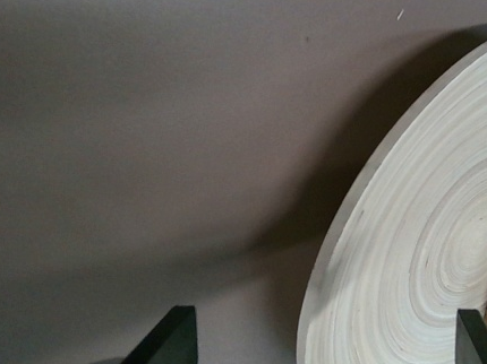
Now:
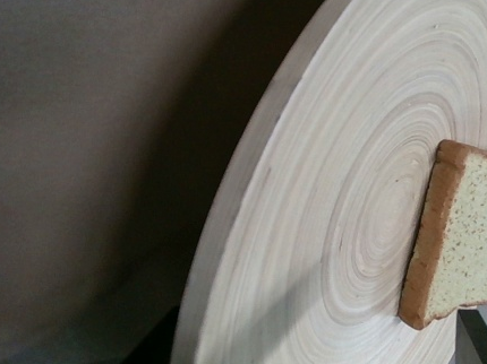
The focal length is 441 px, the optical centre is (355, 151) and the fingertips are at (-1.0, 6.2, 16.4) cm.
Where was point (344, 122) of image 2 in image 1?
[428, 177]
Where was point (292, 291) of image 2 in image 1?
[384, 289]
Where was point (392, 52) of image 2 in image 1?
[469, 128]
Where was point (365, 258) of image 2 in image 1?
[449, 276]
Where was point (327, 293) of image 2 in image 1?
[414, 297]
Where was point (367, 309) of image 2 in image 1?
[451, 317]
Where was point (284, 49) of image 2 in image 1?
[382, 135]
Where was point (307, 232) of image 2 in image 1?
[397, 249]
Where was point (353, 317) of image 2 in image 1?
[438, 320]
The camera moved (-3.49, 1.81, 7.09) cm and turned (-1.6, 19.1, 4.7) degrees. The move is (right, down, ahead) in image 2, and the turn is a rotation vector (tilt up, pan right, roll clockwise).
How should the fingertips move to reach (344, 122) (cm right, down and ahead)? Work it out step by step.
Same point in image 1: (428, 177)
Lens distortion: small
With the camera's turn undone = (428, 177) rotated by (1.6, -19.1, -4.7) degrees = (281, 165)
Shift in x = 281 − 344 = -63 px
Pixels from centre = 281 − 355 = -74 px
Depth = (focal length × move right − pixels from centre × move ahead) ÷ shift = (441 × (-3.49) − (-74) × 7.09) ÷ (-63) = (-1539.09 − (-524.66)) ÷ (-63) = -1014.43 ÷ (-63) = 16.1 cm
Right of the camera = (x − centre x) × depth ÷ focal length = (344 − 355) × 16.1 ÷ 441 = -0.4 cm
Down from the camera = (y − centre y) × depth ÷ focal length = (122 − 151) × 16.1 ÷ 441 = -1.1 cm
Offset = (right, down, depth) − fingertips = (-0.4, -1.1, 16.1) − (-1.0, 6.2, 16.4) = (0.6, -7.3, -0.3) cm
Between the fingers? no
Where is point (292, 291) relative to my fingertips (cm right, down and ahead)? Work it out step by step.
Same point in image 1: (384, 289)
Lens distortion: small
With the camera's turn undone = (384, 289) rotated by (1.6, -19.1, -4.7) degrees = (246, 283)
Shift in x = 246 − 292 = -46 px
Pixels from centre = 246 − 355 = -109 px
Depth = (focal length × move right − pixels from centre × move ahead) ÷ shift = (441 × (-3.49) − (-109) × 7.09) ÷ (-46) = (-1539.09 − (-772.81)) ÷ (-46) = -766.28 ÷ (-46) = 16.7 cm
Right of the camera = (x − centre x) × depth ÷ focal length = (292 − 355) × 16.7 ÷ 441 = -2.4 cm
Down from the camera = (y − centre y) × depth ÷ focal length = (291 − 151) × 16.7 ÷ 441 = 5.3 cm
Offset = (right, down, depth) − fingertips = (-2.4, 5.3, 16.7) − (-1.0, 6.2, 16.4) = (-1.4, -0.9, 0.3) cm
Between the fingers? yes
